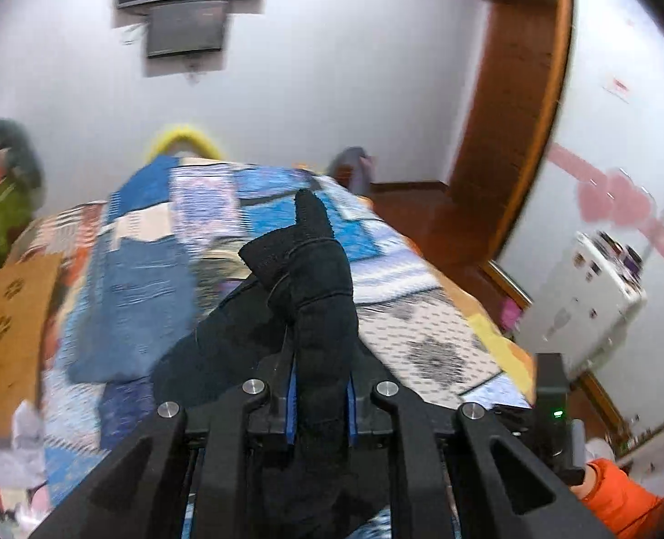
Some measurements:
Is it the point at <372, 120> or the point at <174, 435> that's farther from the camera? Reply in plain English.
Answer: From the camera's viewpoint, the farther of the point at <372, 120> and the point at <174, 435> is the point at <372, 120>.
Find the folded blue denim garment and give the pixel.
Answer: <138, 288>
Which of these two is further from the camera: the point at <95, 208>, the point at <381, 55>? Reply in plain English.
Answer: Between the point at <95, 208> and the point at <381, 55>, the one lying at greater depth is the point at <381, 55>.
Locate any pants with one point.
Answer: <321, 297>
